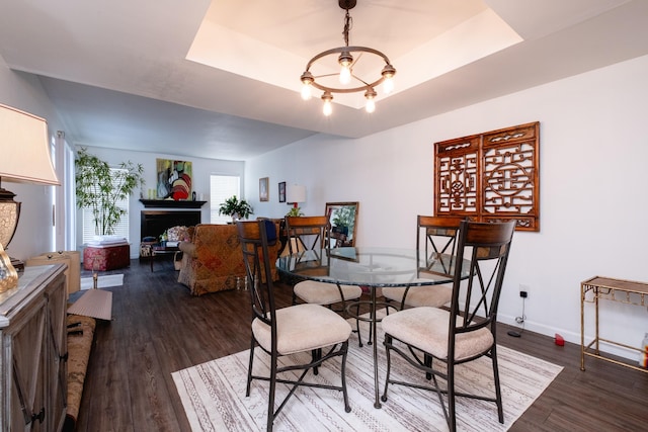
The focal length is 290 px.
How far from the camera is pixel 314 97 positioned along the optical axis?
9.82 feet

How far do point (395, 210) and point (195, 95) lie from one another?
279 centimetres

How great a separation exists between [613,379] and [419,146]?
2783 mm

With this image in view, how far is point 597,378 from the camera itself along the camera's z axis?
6.68 feet

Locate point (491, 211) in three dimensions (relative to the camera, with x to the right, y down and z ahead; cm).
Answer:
(178, -4, 308)

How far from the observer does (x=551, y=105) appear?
2656mm

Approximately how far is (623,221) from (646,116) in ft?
2.62

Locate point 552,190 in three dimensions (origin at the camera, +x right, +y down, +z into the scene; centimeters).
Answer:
(210, -23, 267)

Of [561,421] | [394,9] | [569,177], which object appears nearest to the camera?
[561,421]

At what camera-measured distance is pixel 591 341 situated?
246cm

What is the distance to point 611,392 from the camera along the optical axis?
6.20 feet

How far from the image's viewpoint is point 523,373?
2094 millimetres

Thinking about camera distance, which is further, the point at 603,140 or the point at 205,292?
the point at 205,292

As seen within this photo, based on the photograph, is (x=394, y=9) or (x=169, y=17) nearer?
(x=169, y=17)

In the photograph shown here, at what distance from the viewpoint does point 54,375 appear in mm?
1305

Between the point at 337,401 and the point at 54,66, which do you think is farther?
the point at 54,66

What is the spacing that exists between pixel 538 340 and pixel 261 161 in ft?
22.1

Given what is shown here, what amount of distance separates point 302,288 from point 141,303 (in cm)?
249

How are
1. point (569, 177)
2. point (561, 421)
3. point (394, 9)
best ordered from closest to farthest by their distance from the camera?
point (561, 421) < point (394, 9) < point (569, 177)

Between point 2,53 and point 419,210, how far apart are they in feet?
13.4

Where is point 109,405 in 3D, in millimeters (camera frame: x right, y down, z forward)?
(-1290, 1140, 1748)

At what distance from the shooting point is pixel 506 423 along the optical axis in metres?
1.61

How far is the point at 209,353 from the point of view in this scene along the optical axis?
94.0 inches
